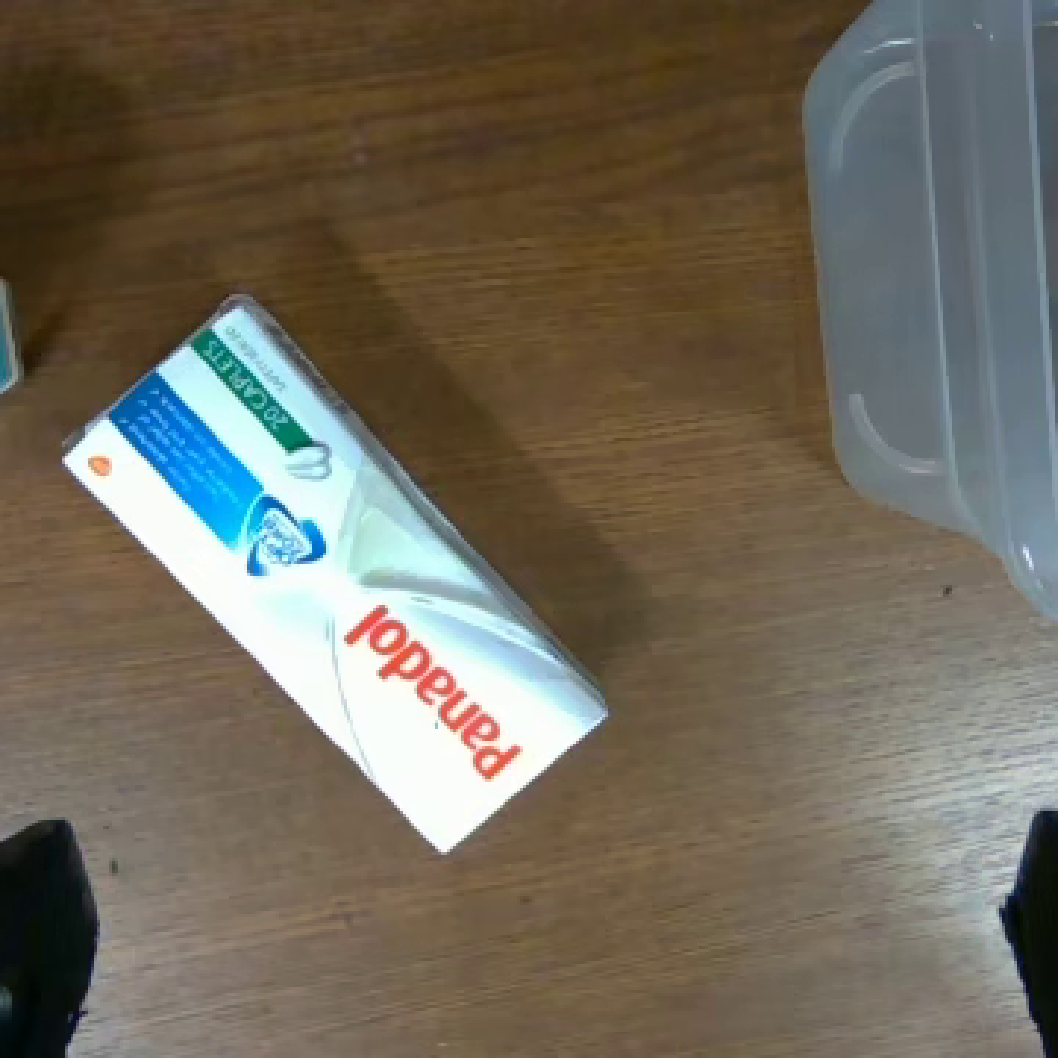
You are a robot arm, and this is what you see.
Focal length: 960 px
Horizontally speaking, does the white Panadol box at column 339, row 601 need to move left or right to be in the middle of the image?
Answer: Right.
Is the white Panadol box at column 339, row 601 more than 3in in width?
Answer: Nope.
